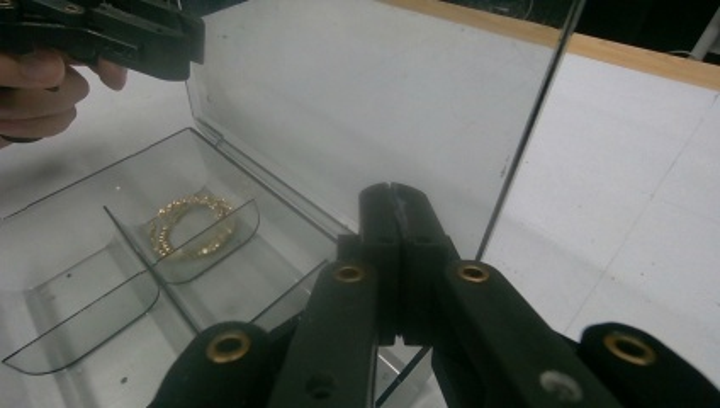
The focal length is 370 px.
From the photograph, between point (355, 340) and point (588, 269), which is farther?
point (588, 269)

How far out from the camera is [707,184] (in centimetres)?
21.9

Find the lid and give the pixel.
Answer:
[374,94]

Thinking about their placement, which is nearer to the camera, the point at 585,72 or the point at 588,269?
the point at 588,269

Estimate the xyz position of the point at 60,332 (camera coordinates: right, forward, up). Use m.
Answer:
(-0.126, 0.155, -0.054)

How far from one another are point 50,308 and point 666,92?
1.433 feet

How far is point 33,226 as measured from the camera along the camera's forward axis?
181 millimetres

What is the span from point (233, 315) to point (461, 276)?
0.139 m

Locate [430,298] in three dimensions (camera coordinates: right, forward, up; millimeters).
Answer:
(15, 76, -20)

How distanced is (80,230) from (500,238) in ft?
0.753

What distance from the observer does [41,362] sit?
0.155 meters

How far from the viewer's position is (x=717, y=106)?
10.77 inches

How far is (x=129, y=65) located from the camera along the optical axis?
0.178 meters

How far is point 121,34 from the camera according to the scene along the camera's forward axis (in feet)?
0.556

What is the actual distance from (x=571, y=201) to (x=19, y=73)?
0.941ft

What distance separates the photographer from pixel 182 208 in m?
0.230

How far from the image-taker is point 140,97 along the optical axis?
334 mm

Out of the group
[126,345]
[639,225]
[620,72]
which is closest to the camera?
[126,345]
